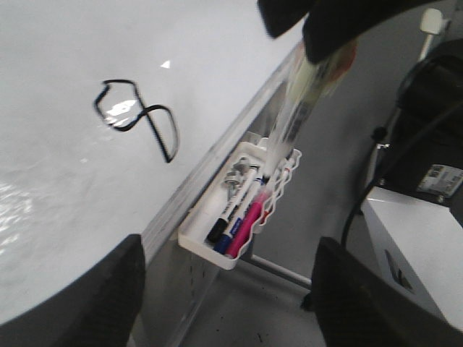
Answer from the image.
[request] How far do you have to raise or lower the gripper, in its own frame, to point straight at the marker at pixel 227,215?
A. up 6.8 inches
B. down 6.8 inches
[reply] B. down 6.8 inches
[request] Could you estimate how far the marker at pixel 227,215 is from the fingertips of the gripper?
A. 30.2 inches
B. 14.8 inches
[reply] B. 14.8 inches
